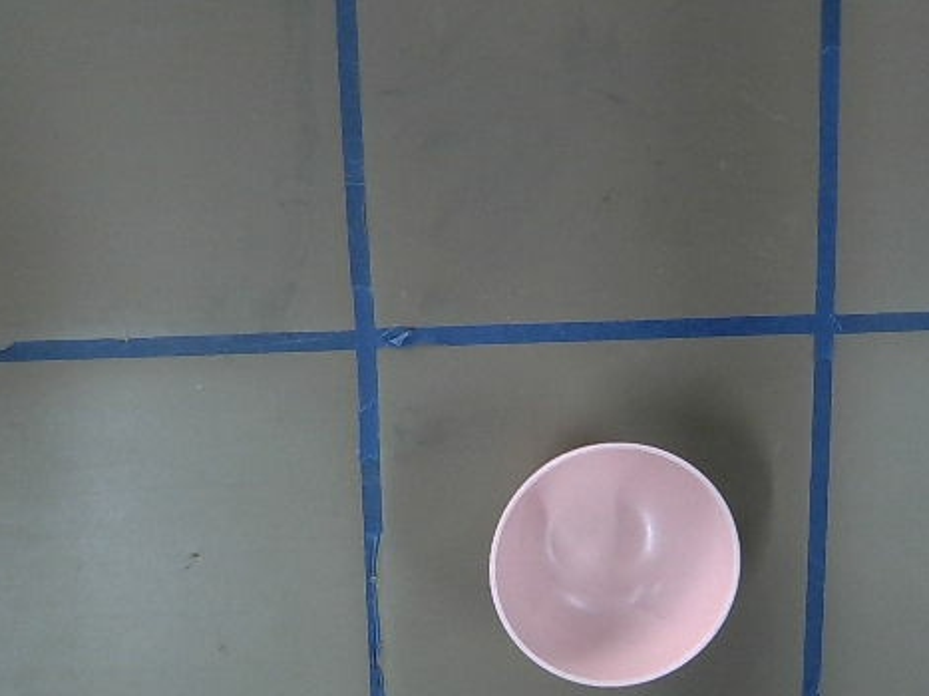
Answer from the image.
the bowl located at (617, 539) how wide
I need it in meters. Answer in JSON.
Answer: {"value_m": 0.118}
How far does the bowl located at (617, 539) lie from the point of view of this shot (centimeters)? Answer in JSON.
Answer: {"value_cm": 48.6}
